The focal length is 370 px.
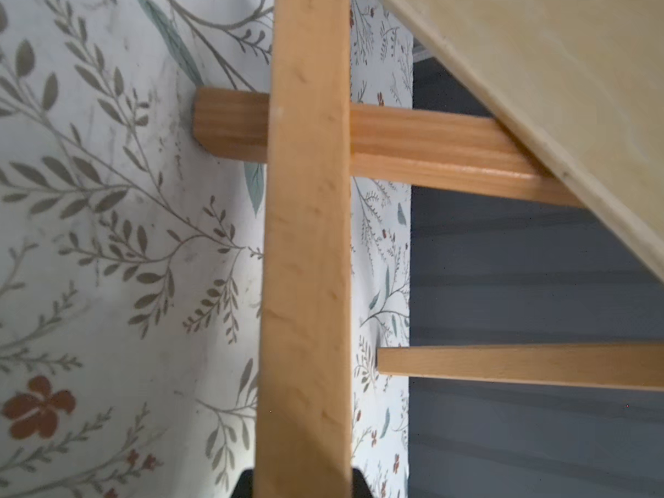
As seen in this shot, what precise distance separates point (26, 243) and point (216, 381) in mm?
76

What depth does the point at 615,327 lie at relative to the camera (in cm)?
35.6

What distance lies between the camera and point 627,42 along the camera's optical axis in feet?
0.417

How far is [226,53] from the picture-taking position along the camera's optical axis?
0.487 feet

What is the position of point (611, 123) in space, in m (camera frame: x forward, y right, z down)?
(0.119, 0.080, -0.033)

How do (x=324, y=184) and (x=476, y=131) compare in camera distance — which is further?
(x=476, y=131)

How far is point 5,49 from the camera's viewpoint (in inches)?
3.13

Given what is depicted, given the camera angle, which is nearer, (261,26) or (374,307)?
(261,26)

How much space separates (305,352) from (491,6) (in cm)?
12.0

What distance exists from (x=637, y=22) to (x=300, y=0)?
0.104 metres

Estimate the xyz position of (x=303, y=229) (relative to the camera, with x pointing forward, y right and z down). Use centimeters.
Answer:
(8.9, -0.7, -0.4)

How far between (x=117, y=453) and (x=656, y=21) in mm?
201

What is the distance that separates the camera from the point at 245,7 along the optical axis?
0.526 feet

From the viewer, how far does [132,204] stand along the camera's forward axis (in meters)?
0.106

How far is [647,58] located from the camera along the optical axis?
12.6 centimetres

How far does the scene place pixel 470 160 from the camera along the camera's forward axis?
11.7 cm

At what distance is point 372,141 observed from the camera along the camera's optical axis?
11.6cm

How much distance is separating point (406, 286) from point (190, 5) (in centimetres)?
28.5

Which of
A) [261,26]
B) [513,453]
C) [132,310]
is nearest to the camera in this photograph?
[132,310]

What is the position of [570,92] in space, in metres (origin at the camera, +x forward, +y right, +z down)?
(0.121, 0.070, -0.043)

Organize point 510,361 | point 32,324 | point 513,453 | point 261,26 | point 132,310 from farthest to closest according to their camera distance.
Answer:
point 513,453 → point 510,361 → point 261,26 → point 132,310 → point 32,324

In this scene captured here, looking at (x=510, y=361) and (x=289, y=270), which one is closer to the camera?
(x=289, y=270)
